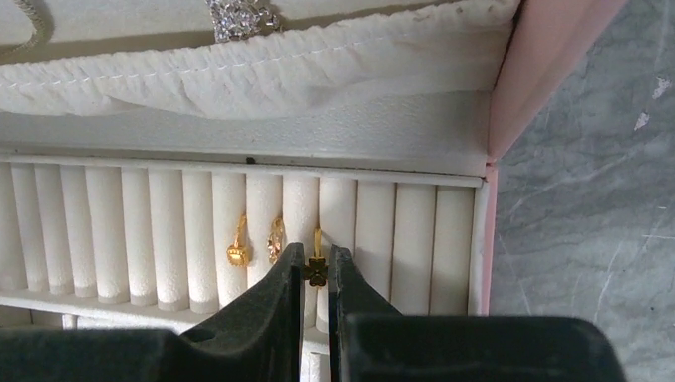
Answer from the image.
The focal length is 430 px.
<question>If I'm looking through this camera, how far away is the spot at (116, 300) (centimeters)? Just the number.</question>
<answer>17.3</answer>
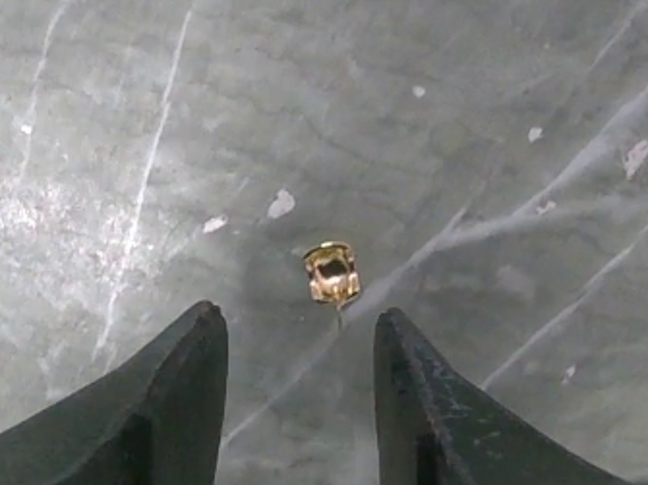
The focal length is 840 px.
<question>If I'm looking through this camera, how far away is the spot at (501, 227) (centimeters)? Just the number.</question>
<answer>16.0</answer>
